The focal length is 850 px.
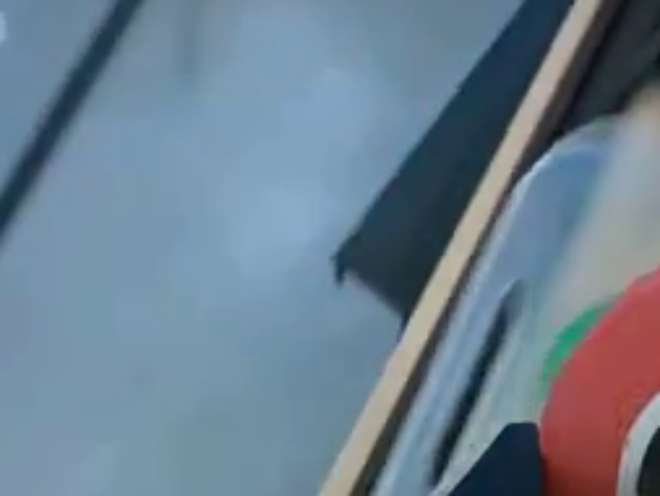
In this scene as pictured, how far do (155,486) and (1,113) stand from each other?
822mm

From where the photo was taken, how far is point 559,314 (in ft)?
0.88

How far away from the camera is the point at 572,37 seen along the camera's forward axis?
0.30m

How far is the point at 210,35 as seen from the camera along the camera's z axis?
5.254 feet

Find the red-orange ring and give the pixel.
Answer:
[583, 452]

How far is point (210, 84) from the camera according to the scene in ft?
5.10

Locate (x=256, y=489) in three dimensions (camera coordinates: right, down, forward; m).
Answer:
(-0.100, 0.344, 1.220)

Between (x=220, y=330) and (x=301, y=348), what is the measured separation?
5.69 inches

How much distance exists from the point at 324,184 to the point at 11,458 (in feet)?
2.15

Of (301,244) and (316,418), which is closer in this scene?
(316,418)

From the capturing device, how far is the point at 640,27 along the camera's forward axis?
0.28 meters

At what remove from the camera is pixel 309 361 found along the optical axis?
1.26 metres

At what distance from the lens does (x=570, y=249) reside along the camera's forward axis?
0.27 m

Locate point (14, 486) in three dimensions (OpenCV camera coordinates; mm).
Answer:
(-481, 374, 1400)

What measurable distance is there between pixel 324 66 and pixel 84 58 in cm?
49.4

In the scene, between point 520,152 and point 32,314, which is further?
point 32,314

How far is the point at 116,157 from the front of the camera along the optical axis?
5.175 ft

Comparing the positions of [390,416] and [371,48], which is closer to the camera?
[390,416]
